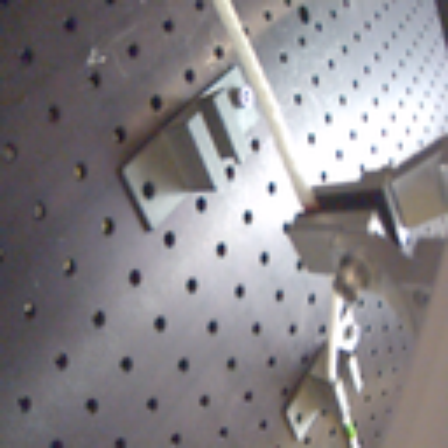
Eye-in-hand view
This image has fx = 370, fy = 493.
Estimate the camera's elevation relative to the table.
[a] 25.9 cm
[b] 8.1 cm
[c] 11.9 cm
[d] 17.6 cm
d

